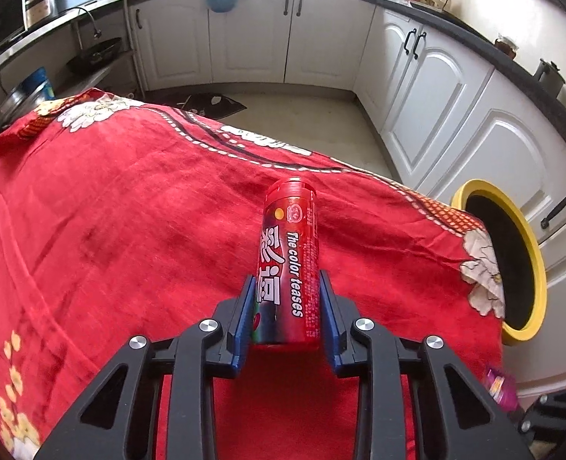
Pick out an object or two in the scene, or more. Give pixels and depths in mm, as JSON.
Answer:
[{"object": "red flowered tablecloth", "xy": [130, 211], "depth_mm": 129}, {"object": "dark mat", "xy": [214, 104], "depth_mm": 1129}, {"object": "red candy tube", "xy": [288, 242], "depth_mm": 107}]

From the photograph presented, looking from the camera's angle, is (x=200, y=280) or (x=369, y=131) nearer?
(x=200, y=280)

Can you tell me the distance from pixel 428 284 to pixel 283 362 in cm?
10.9

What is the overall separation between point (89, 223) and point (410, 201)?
24.2 centimetres

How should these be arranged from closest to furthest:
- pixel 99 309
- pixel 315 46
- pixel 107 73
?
pixel 99 309 → pixel 107 73 → pixel 315 46

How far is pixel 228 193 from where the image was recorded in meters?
0.152

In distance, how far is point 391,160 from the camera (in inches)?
37.57

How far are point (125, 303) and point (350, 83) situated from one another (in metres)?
1.467

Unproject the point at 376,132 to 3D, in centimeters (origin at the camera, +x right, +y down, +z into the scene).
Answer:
(47.6, -49.3, 105.3)

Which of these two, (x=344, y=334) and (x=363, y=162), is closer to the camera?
(x=344, y=334)

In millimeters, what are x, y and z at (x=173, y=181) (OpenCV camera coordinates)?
(-75, -33, 147)

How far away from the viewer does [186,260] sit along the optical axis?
122 mm

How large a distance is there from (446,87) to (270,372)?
82.7 cm

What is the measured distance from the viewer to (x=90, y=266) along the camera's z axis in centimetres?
10.9

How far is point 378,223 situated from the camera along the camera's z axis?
15.3cm

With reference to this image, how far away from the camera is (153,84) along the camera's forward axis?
1.037 meters

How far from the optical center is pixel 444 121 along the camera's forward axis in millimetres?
549

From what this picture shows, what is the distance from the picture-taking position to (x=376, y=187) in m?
0.175
